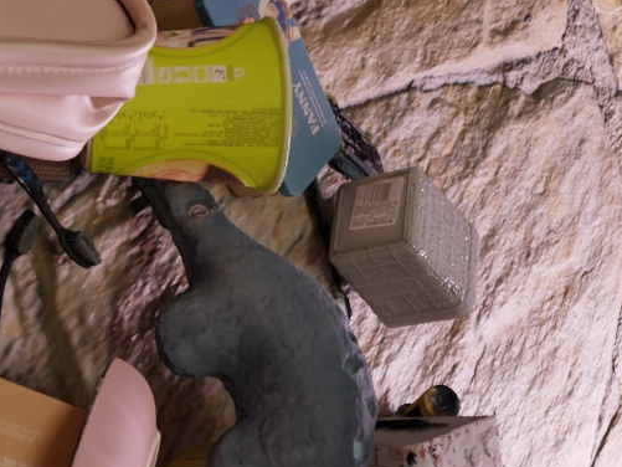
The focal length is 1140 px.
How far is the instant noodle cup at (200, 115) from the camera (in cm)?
71.9
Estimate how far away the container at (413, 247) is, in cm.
95.3
